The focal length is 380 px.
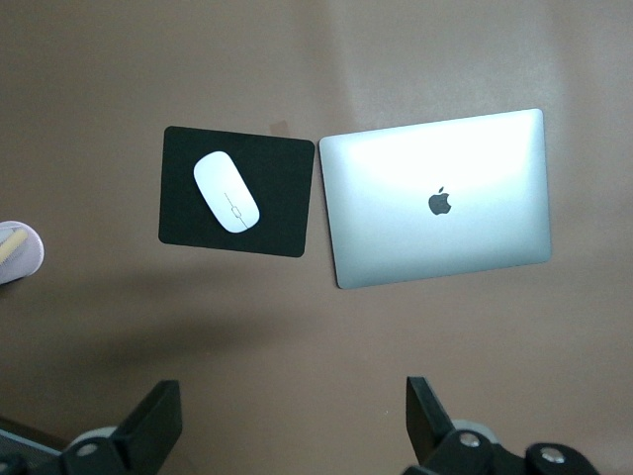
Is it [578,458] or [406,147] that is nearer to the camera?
[578,458]

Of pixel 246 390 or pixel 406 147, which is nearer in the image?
pixel 406 147

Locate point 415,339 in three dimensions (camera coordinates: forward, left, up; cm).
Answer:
(55.8, -14.0, -14.3)

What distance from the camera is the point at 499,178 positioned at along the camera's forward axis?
521mm

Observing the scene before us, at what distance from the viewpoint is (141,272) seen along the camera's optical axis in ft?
1.785

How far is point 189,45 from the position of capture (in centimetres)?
50.4

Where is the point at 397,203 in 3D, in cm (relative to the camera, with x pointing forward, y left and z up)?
(52.5, -10.6, 5.2)

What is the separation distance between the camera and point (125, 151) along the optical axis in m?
0.522

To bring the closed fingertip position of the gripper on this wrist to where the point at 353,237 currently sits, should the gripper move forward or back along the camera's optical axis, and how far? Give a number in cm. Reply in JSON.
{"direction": "forward", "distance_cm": 36.8}

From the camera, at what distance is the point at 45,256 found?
54.1cm

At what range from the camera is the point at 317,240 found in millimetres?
538

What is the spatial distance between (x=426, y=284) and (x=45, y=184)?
55.3 centimetres

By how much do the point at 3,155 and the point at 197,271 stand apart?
0.307 metres

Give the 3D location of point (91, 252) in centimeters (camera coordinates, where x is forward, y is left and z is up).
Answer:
(54.0, 32.4, -1.6)

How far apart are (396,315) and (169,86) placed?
0.444 meters

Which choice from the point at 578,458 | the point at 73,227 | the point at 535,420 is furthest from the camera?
the point at 535,420

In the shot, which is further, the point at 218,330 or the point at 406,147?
the point at 218,330

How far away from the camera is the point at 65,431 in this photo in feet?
1.891

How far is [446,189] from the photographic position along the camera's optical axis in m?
0.523

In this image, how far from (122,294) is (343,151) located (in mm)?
374

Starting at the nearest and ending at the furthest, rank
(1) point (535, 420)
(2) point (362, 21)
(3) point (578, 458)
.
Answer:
1. (3) point (578, 458)
2. (2) point (362, 21)
3. (1) point (535, 420)

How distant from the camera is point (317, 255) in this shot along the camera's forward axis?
1.774ft

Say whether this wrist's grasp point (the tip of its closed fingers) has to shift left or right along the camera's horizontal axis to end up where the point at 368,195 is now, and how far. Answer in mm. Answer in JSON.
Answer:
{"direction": "right", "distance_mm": 77}

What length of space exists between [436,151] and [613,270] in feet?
1.019

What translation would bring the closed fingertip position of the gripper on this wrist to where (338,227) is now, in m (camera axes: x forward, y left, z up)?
(0.366, -0.037, 0.082)

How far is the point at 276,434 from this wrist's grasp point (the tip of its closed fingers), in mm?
476

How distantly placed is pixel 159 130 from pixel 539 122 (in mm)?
514
